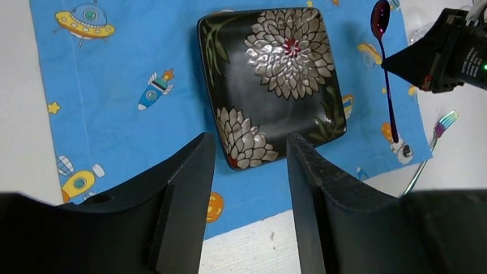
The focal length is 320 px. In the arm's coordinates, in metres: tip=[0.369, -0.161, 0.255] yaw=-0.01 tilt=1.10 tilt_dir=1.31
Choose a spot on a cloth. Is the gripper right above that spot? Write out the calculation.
Cloth: at (117, 8)
Where the gripper would land: (162, 147)
Error right in the picture ≈ -0.058 m
Error up in the picture ≈ 0.154 m
Picture right, in the arm's axes = (cos(yaw), sin(yaw)) = (cos(-0.01), sin(-0.01)) = (1.000, -0.010)
Picture up, in the arm's axes = (-sin(yaw), cos(yaw)) = (0.010, 1.000)
Move = error right × picture right + error up × picture up = -0.058 × (1.000, -0.010) + 0.154 × (0.010, 1.000) = (-0.056, 0.155) m
Goal = tip + move = (0.369, -0.161) + (-0.056, 0.155) = (0.313, -0.006) m
Distance to move = √((-0.056)² + 0.155²) = 0.165 m
Lined up (within 0.02 m)? 0.165 ≥ 0.02, so no
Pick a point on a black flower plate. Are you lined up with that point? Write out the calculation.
Black flower plate: at (269, 66)
Where the gripper would land: (162, 147)
Error right in the picture ≈ 0.133 m
Error up in the picture ≈ 0.108 m
Picture right, in the arm's axes = (cos(yaw), sin(yaw)) = (cos(-0.01), sin(-0.01)) = (1.000, -0.010)
Picture up, in the arm's axes = (-sin(yaw), cos(yaw)) = (0.010, 1.000)
Move = error right × picture right + error up × picture up = 0.133 × (1.000, -0.010) + 0.108 × (0.010, 1.000) = (0.134, 0.107) m
Goal = tip + move = (0.369, -0.161) + (0.134, 0.107) = (0.503, -0.054) m
Distance to move = √(0.134² + 0.107²) = 0.171 m
Lined up (within 0.02 m)? 0.171 ≥ 0.02, so no
